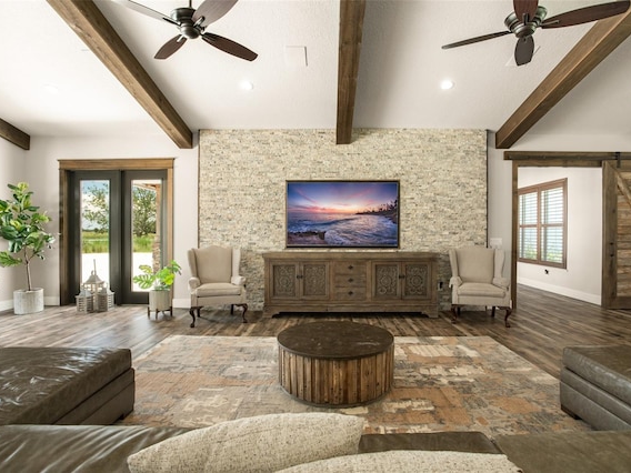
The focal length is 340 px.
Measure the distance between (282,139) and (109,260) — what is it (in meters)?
3.54

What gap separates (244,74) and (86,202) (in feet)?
12.2

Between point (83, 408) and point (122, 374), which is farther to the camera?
point (122, 374)

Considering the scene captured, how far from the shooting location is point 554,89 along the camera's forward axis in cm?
403

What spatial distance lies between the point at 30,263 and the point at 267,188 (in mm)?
4105

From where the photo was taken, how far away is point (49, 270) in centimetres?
578

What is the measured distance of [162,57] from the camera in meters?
3.23

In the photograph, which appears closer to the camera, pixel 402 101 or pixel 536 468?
pixel 536 468

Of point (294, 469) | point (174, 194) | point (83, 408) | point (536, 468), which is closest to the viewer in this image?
point (294, 469)

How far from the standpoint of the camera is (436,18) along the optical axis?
336 cm

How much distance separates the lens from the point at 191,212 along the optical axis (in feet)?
18.3

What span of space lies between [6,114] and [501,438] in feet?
23.3

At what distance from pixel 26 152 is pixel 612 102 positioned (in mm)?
9032

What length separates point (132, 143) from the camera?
225 inches

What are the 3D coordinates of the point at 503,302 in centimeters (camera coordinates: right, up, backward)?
(249, -87, -445)

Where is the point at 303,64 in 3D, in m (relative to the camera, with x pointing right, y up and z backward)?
(-0.13, 2.00, -4.01)

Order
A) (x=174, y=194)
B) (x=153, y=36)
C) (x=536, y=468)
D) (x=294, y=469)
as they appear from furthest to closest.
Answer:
1. (x=174, y=194)
2. (x=153, y=36)
3. (x=536, y=468)
4. (x=294, y=469)

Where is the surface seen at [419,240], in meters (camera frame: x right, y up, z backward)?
(1.66, -0.06, -5.41)

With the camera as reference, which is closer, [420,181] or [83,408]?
[83,408]

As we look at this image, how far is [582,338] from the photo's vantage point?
12.7 ft

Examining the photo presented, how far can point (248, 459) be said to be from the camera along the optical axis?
744 millimetres

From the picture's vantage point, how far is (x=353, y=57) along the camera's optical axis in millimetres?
3501

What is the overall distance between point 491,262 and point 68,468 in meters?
5.19
